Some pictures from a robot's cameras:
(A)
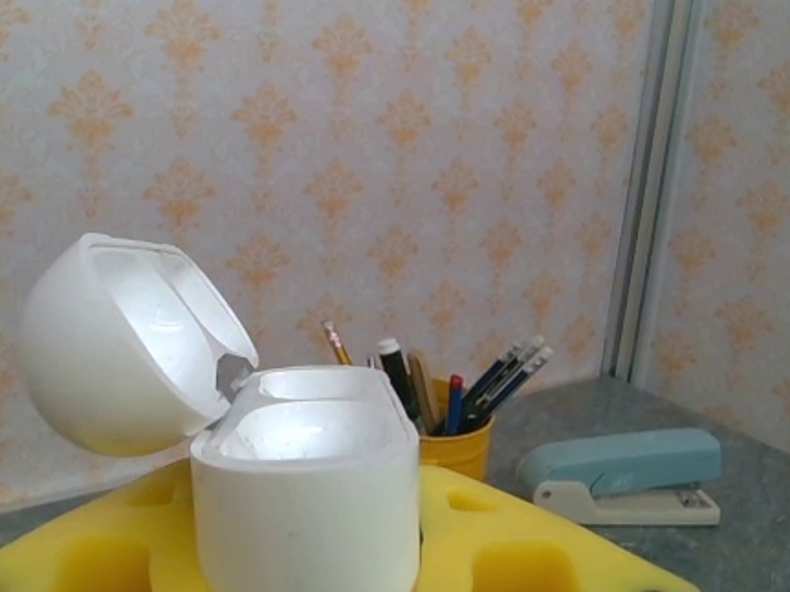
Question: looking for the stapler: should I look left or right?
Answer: right

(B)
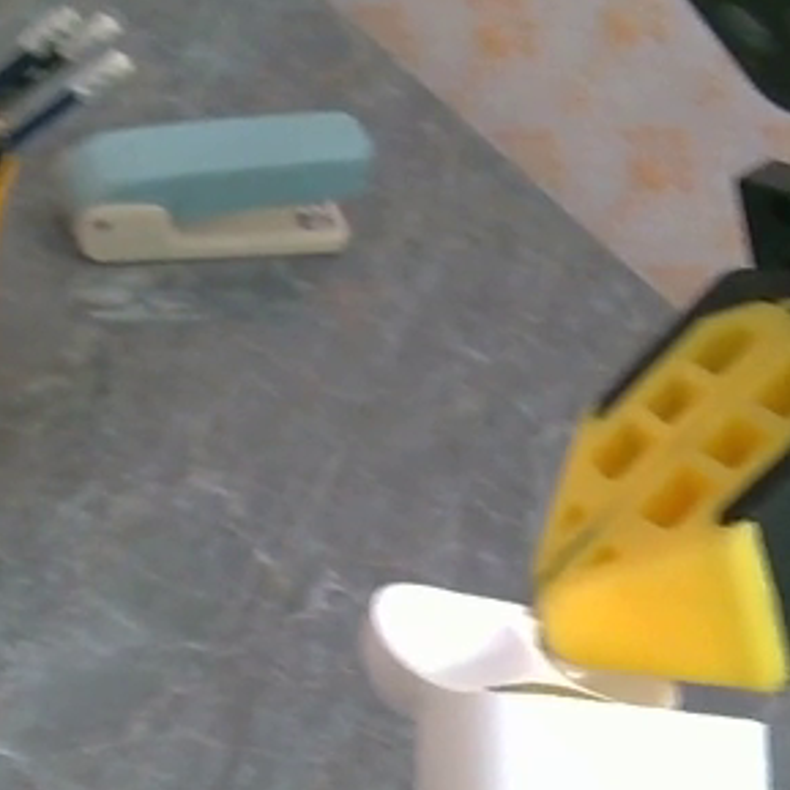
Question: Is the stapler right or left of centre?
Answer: left

